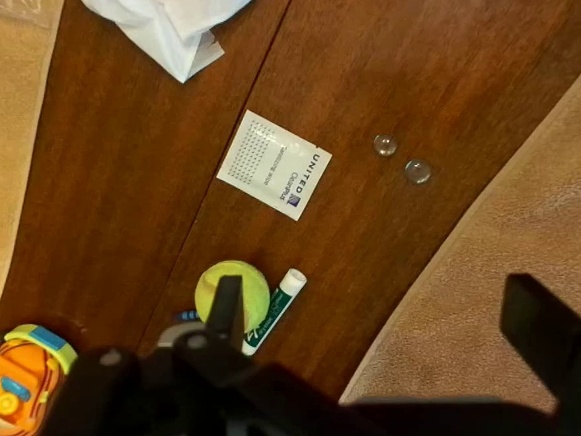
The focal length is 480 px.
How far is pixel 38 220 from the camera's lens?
18.33 inches

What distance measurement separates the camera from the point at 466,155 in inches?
15.00

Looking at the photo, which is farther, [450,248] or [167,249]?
[167,249]

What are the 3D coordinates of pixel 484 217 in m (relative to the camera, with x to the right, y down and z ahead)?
(0.154, 0.000, 0.390)

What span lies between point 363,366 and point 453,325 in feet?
0.29

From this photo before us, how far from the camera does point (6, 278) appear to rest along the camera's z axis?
487 mm

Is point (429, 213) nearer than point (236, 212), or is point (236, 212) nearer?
point (429, 213)

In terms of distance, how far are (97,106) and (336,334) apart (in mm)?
293

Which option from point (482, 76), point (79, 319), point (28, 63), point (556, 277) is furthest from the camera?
point (79, 319)

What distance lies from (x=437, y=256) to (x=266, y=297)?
0.480ft

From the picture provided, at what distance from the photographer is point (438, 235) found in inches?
15.79

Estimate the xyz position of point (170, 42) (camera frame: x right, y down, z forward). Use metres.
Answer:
(-0.093, -0.136, 0.377)

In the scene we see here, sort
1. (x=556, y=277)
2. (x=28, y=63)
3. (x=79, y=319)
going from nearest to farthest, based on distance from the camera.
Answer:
(x=556, y=277), (x=28, y=63), (x=79, y=319)

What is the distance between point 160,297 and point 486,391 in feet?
1.01

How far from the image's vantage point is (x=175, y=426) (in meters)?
0.12

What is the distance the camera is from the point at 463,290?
0.41 meters

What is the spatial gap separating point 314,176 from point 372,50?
4.22 inches

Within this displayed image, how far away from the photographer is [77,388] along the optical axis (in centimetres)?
9.7

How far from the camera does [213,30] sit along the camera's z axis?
1.281 feet

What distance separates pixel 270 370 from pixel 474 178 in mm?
330

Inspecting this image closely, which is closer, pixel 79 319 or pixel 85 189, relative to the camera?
pixel 85 189

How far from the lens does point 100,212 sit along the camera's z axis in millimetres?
453

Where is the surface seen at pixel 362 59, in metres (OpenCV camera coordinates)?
(0.055, -0.122, 0.377)
